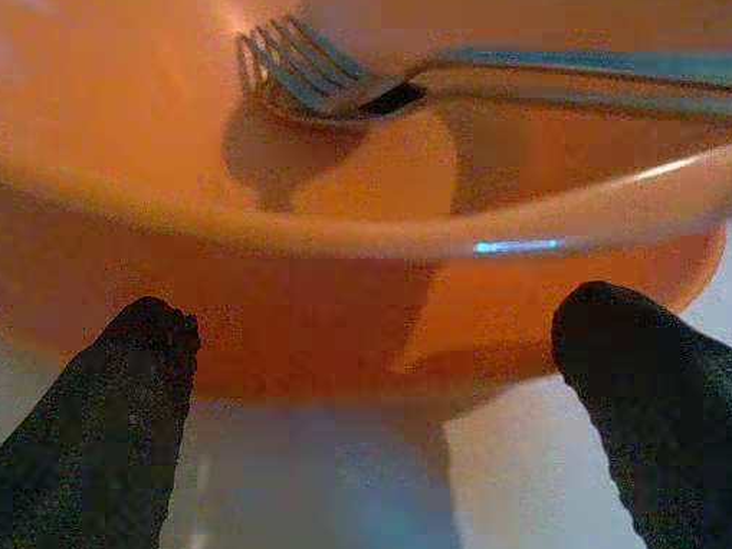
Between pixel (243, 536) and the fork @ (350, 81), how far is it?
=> roughly 11.9 cm
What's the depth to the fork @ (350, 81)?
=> About 16.2 cm.
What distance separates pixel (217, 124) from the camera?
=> Roughly 16.2 cm from the viewpoint.
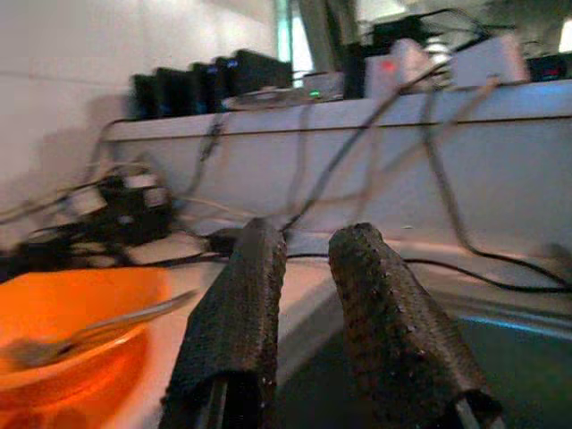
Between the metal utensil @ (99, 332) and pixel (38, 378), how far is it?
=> roughly 8.5 cm
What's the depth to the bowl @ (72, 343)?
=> About 30.3 cm.
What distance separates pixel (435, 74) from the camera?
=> Roughly 43.9 cm from the viewpoint.
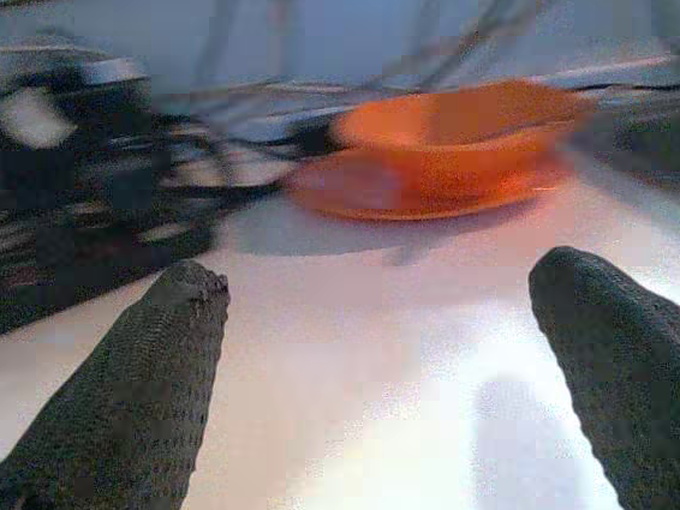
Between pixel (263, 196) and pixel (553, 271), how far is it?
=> roughly 35.4 cm
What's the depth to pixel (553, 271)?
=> About 9.3 cm.
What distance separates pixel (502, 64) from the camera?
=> Roughly 55.0 cm from the viewpoint.
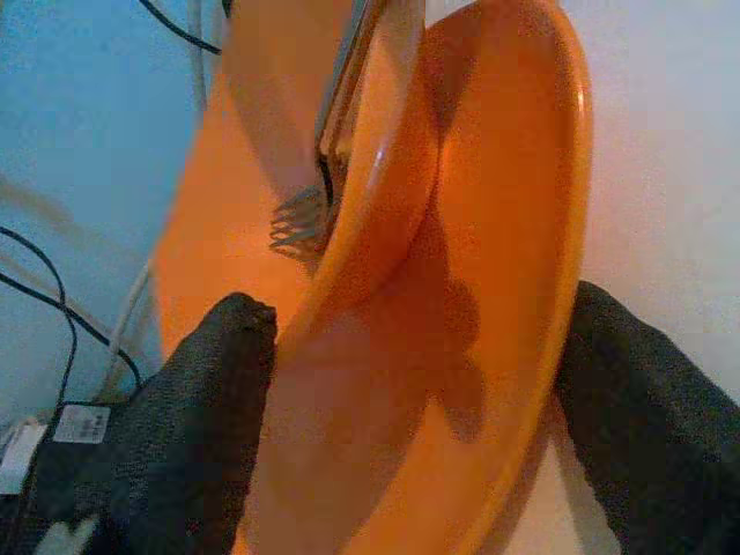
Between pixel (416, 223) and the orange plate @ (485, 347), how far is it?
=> roughly 4.2 cm
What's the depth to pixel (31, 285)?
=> About 34.2 cm.
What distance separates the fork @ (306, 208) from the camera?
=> Roughly 18.5 cm from the viewpoint.
